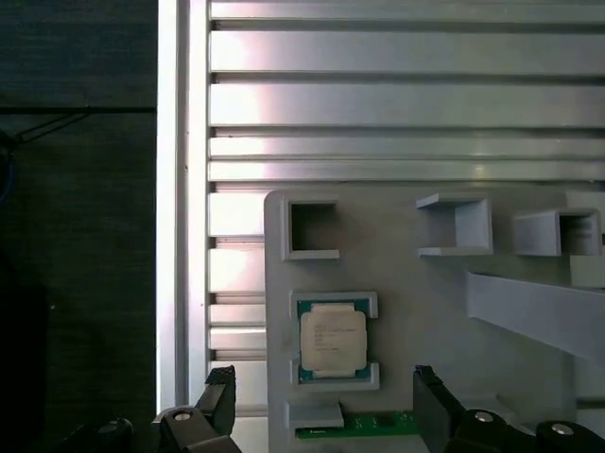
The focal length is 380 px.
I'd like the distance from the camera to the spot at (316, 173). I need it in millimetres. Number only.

272

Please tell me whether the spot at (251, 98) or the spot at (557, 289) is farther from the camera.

spot at (251, 98)

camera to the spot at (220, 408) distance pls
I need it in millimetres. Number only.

119

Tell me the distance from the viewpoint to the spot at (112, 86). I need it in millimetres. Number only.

1141

